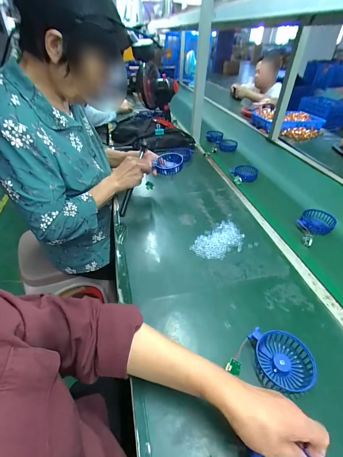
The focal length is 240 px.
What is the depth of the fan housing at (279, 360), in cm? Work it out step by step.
Endpoints: (254, 360), (315, 360)
Real span: about 10.1 cm
Span in the image = 315 - 254 = 61 px
Distance from the camera = focal length * real span / span in the image = 240 * 10.1 / 61 = 39.7 cm
